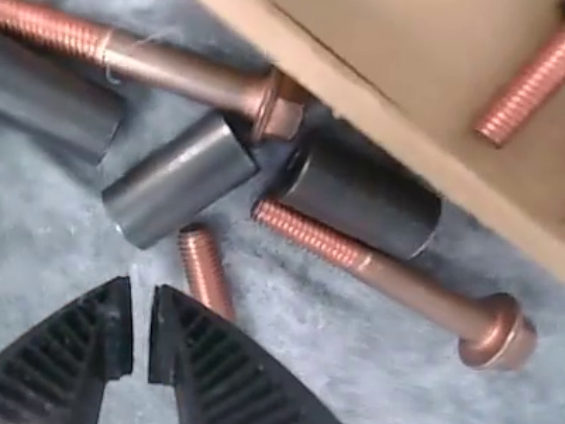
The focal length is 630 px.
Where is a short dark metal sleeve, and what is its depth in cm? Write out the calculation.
Location: (179, 181)
Edges: (118, 224), (240, 137)
Apparent size = √((240 − 118)² + (224 − 137)²) = 150 px
Actual size ≈ 3.4 cm
Depth = focal length × actual size / apparent size = 630 × 3.4 / 150 = 14.3 cm
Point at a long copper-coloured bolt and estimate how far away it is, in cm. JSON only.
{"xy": [134, 64], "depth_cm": 14.0}
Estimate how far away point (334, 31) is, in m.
0.145
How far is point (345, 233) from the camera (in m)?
0.147
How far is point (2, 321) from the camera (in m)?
0.168
